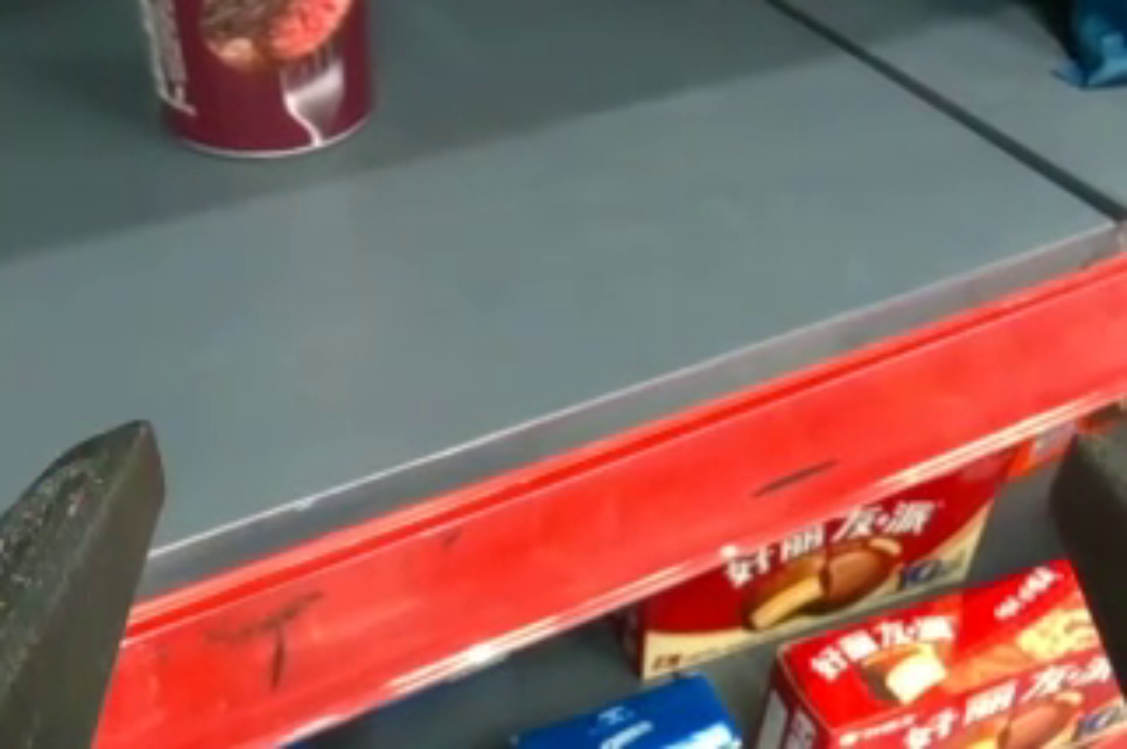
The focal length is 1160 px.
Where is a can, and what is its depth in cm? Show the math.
Pixel: (246, 8)
Endpoints: (144, 23), (364, 19)
Size in pixels = √((364 − 144)² + (23 − 19)²) = 220 px
Actual size ≈ 5.6 cm
Distance = focal length × actual size ÷ size in pixels = 1160 × 5.6 ÷ 220 = 29.5 cm
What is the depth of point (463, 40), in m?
0.373
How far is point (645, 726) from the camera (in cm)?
50.7
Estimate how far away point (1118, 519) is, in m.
0.114
